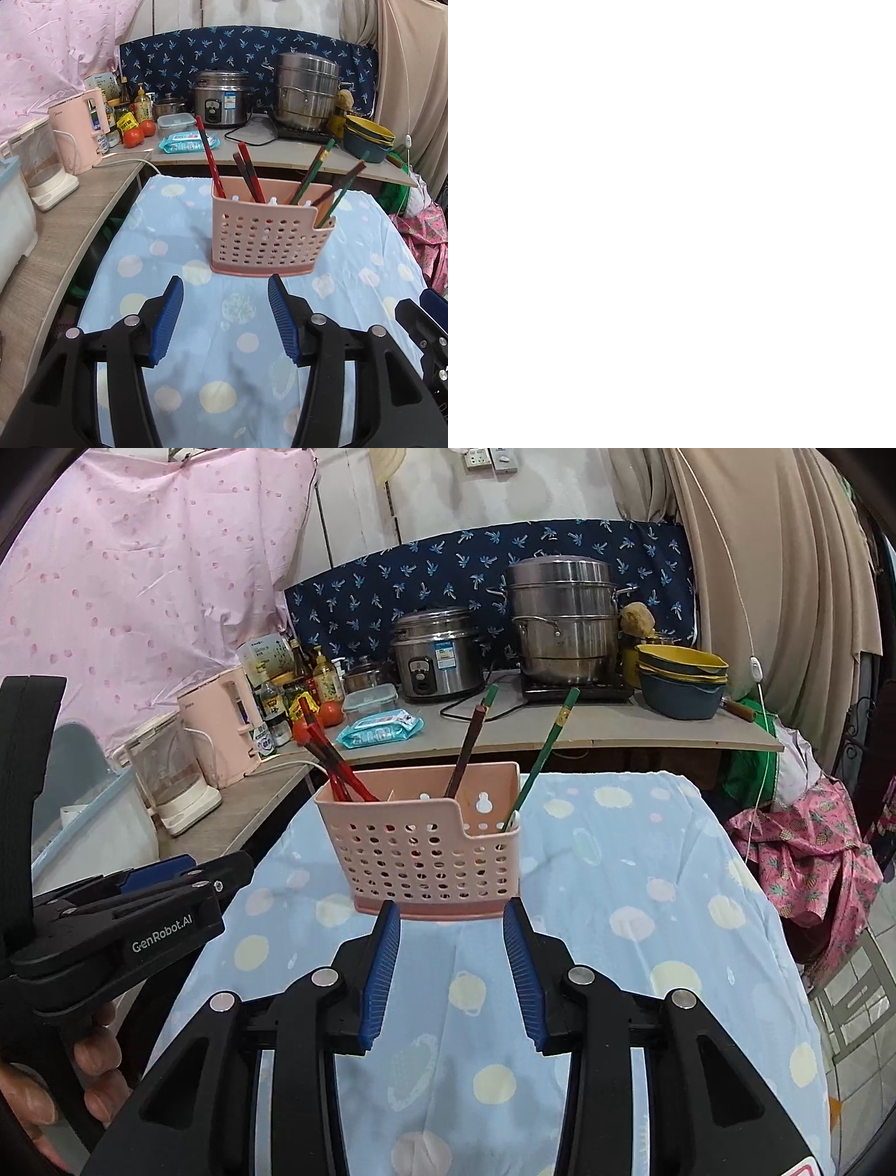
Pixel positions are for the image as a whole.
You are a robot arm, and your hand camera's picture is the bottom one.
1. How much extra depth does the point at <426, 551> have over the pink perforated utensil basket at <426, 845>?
61.3 cm
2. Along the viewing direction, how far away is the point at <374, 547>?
101.5 cm
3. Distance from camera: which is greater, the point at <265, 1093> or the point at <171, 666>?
the point at <171, 666>
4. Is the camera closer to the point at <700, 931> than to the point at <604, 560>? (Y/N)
Y
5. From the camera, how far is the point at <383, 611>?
108.5 cm
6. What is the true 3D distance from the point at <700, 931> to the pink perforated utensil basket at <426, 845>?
29.4 cm
